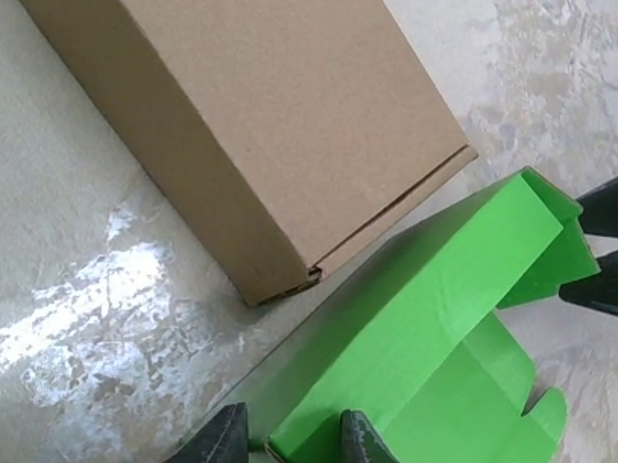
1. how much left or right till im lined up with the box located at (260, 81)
11 mm to the left
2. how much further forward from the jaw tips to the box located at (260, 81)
95 mm
